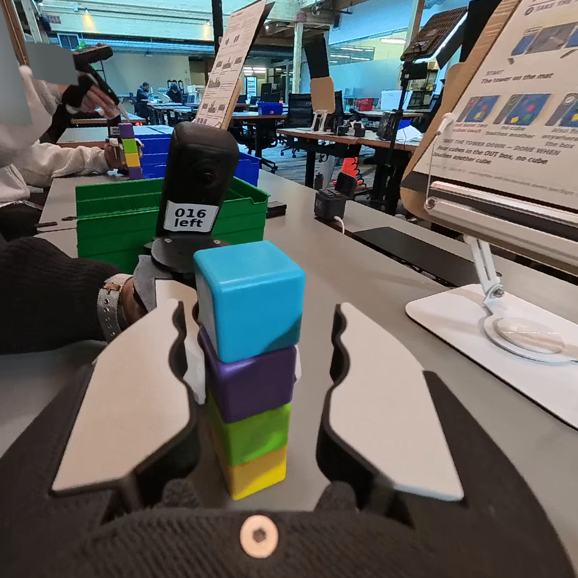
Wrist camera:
Query: Has the surface at (356, 321) got more than 7 cm of space between it and the camera? (Y/N)
Result: Y
Query: how far between the surface at (63, 416) and the surface at (356, 321)
Give it in centimeters.
Result: 9.3
Query: quick q: the surface at (139, 380) farther from cam than the surface at (294, 484)? (Y/N)
Result: N
Query: how far the surface at (268, 311) from the surface at (139, 380)
Give it in centimeters.
Result: 6.2
